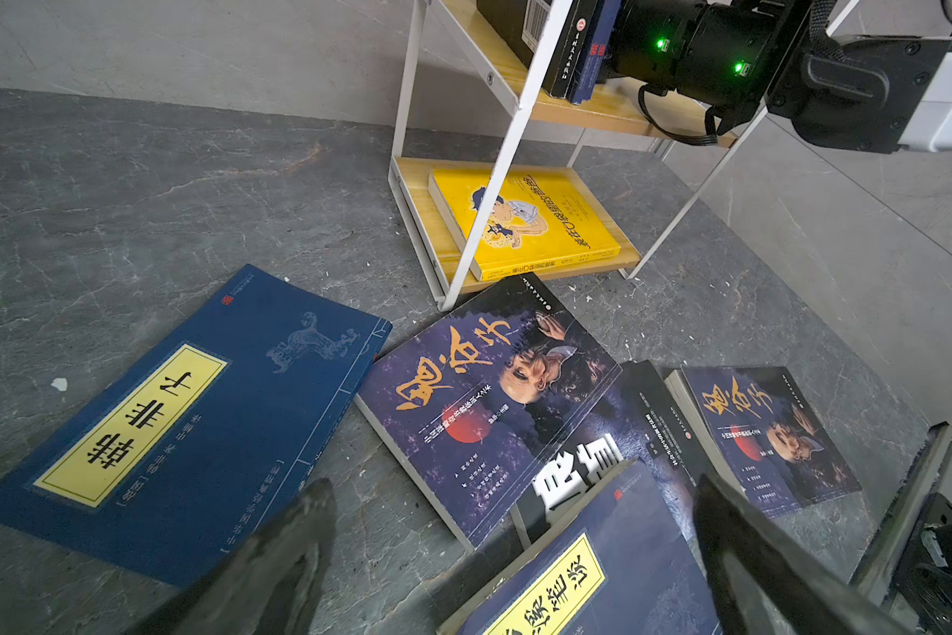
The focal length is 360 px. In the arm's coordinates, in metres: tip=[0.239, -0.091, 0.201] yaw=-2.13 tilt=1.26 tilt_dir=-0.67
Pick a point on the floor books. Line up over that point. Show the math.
Floor books: pixel (559, 571)
Where the gripper would land: (417, 603)
Gap right in the picture ~ 0.085 m
Gap up in the picture ~ 0.015 m
Picture right, in the arm's axes = (cos(yaw), sin(yaw)) = (cos(-2.13), sin(-2.13)) = (-0.531, -0.848)
Picture up, in the arm's axes = (-sin(yaw), cos(yaw)) = (0.848, -0.531)
Move = gap right * picture right + gap up * picture up = 0.085 * (-0.531, -0.848) + 0.015 * (0.848, -0.531) = (-0.032, -0.080) m
Target = tip + move = (0.239, -0.091) + (-0.032, -0.080) = (0.207, -0.171) m
Length of the move = sqrt((-0.032)**2 + (-0.080)**2) = 0.086 m
Lined up before the move (within 0.02 m)? 0.086 >= 0.02, so no
